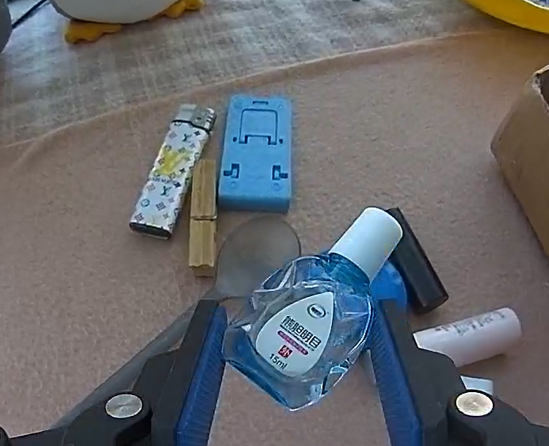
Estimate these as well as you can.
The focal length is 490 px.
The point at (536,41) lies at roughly 338mm from the camera.
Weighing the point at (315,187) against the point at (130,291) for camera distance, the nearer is the point at (130,291).
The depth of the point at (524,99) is 218mm.
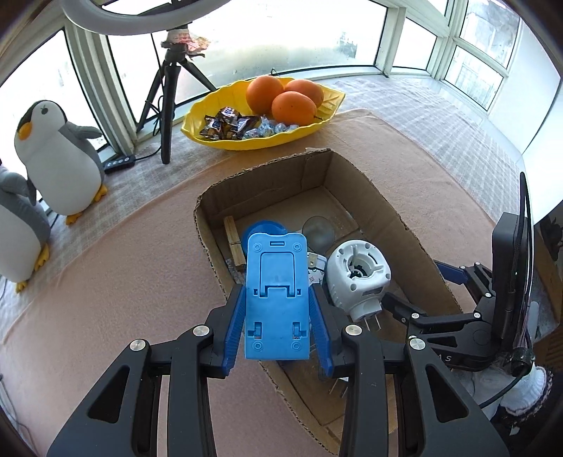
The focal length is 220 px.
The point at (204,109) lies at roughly 324mm from the camera.
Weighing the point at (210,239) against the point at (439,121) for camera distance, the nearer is the point at (210,239).
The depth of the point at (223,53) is 330mm.
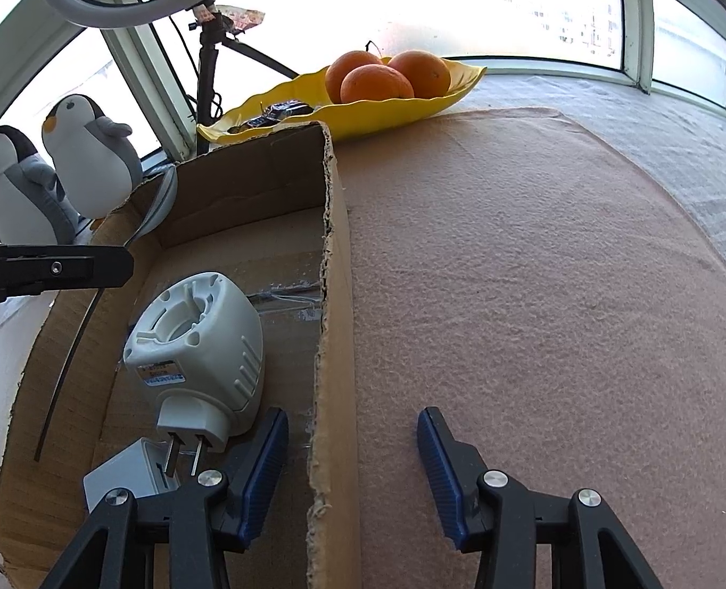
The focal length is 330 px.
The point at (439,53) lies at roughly 419mm from the camera.
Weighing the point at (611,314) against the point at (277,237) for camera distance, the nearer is the point at (611,314).
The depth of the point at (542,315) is 142mm.
